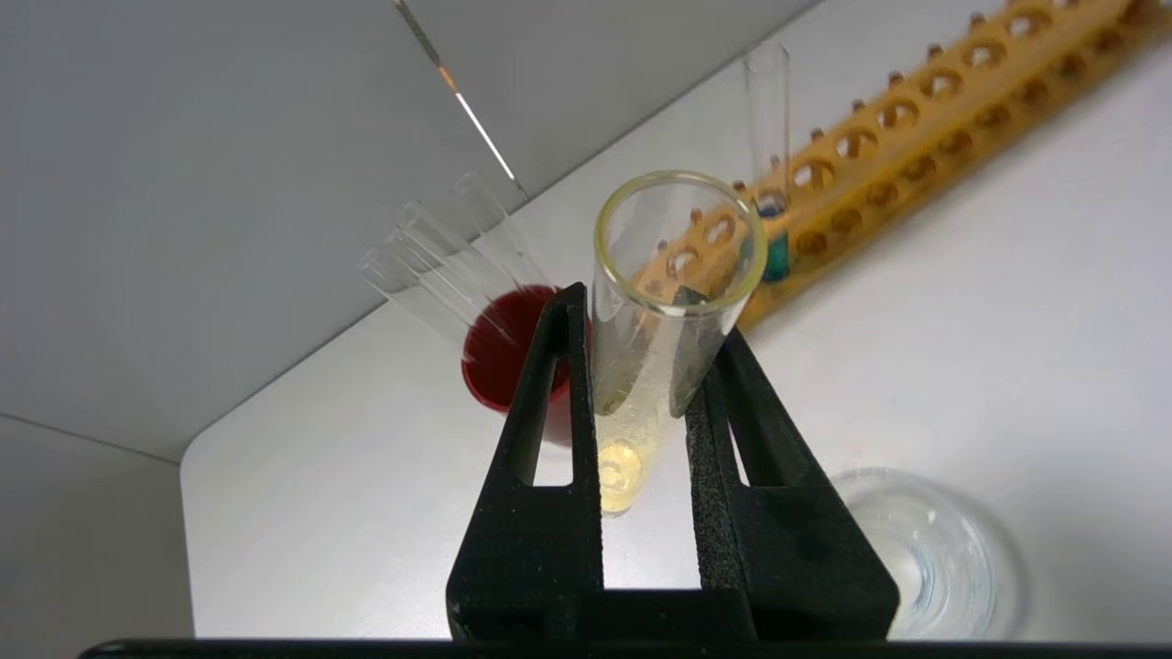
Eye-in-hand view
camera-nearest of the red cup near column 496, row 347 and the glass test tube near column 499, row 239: The red cup
